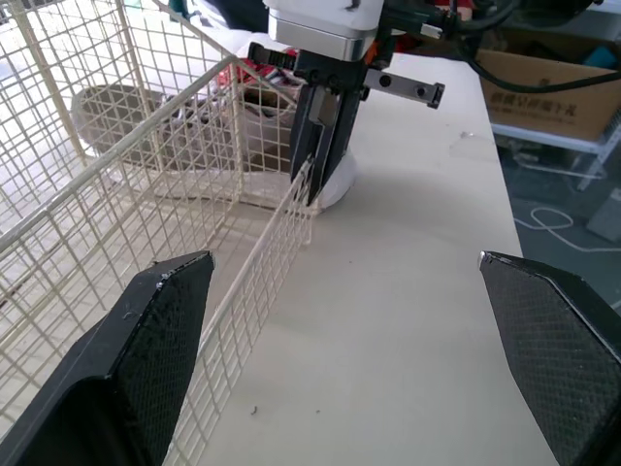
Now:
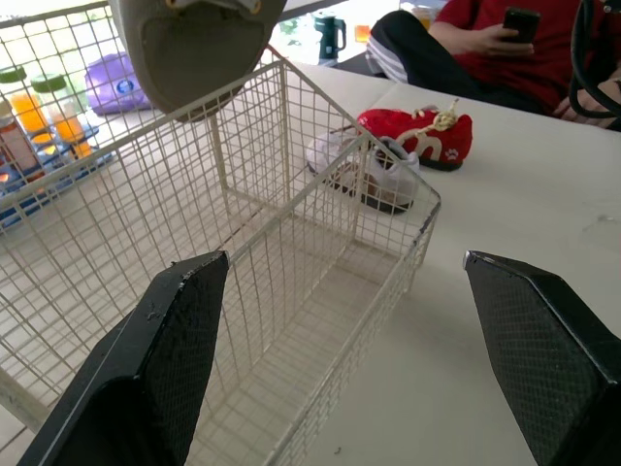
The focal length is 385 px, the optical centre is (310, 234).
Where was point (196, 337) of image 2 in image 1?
on the gripper
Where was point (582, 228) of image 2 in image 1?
[449, 148]
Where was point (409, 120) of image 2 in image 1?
hidden
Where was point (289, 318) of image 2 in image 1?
hidden
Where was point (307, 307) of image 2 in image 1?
hidden
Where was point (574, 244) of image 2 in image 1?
[445, 162]
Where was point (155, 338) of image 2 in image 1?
on the gripper
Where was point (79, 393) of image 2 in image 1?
on the gripper
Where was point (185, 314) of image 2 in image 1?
on the gripper
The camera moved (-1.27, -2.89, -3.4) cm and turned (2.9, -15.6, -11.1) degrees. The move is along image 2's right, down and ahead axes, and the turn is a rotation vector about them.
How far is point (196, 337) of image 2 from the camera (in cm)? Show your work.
Same point in image 1: it moves with the camera, so can't triangulate
Depth by eye ≈ 7.6 cm
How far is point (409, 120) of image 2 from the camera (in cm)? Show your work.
Same point in image 1: hidden, so can't triangulate
Depth by eye ≈ 50.1 cm
